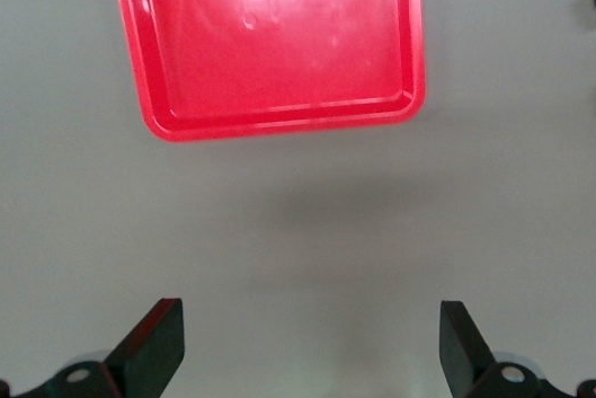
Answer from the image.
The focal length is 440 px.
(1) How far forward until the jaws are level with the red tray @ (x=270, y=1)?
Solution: About 35.7 centimeters
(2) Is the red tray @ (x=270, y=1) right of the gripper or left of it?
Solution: Left
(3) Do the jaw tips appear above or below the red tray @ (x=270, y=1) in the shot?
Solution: Below
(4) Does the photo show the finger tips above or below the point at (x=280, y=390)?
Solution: Above
